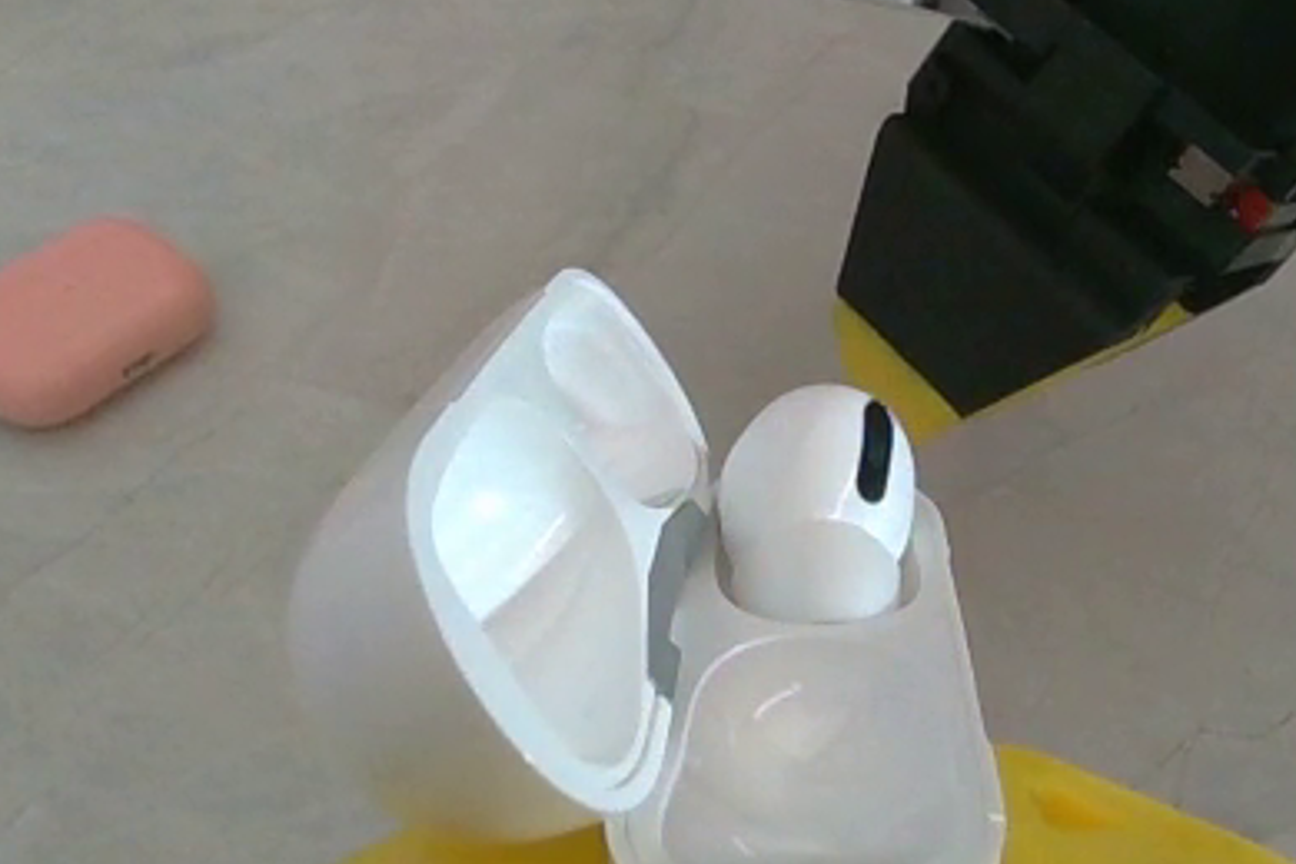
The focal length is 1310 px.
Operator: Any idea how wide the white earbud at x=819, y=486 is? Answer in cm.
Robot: 1.5 cm
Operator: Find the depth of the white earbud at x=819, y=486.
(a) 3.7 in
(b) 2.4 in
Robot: (a) 3.7 in
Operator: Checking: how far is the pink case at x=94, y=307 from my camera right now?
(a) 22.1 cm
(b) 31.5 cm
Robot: (b) 31.5 cm
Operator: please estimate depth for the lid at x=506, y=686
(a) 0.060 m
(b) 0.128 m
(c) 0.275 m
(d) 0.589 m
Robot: (a) 0.060 m
